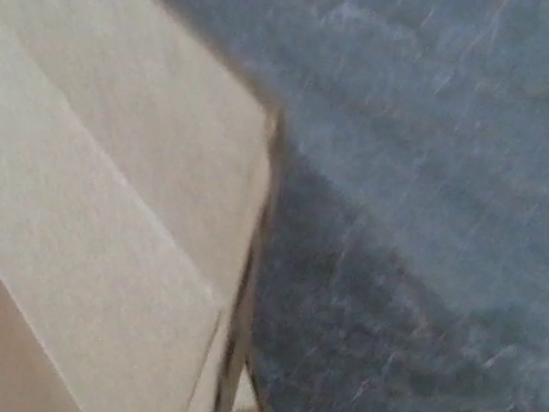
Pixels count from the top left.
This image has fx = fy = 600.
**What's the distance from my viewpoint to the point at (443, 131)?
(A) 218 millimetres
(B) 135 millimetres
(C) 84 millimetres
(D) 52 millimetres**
(A) 218 millimetres

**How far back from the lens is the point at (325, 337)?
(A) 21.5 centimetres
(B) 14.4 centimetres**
(A) 21.5 centimetres

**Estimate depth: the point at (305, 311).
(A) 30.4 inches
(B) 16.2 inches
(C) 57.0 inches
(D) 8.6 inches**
(D) 8.6 inches

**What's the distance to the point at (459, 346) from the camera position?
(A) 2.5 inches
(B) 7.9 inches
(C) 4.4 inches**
(B) 7.9 inches

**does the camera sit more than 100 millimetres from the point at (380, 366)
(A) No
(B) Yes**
(B) Yes

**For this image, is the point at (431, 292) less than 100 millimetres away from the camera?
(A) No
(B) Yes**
(A) No

